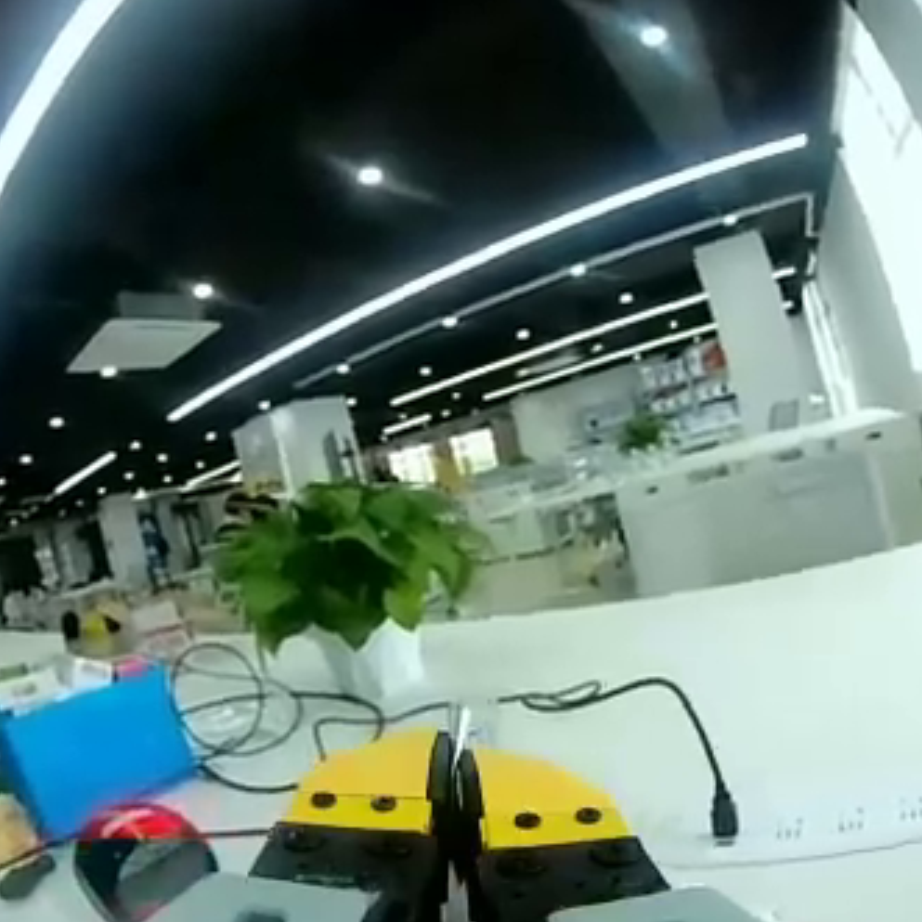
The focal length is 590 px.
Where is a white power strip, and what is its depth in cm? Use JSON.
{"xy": [811, 828], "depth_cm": 27.8}
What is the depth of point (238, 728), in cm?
73.5
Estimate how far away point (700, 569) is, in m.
0.952
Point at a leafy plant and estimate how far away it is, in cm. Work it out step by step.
Location: (346, 561)
Opposite edges: (309, 489), (387, 617)
Span in pixels = √((387 − 309)² + (617 − 489)²) = 150 px
Physical span ≈ 19.2 cm
Depth = focal length × physical span / span in pixels = 590 × 19.2 / 150 = 75.5 cm
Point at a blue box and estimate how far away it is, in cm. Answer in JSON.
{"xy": [79, 756], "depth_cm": 45.8}
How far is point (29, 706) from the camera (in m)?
0.430
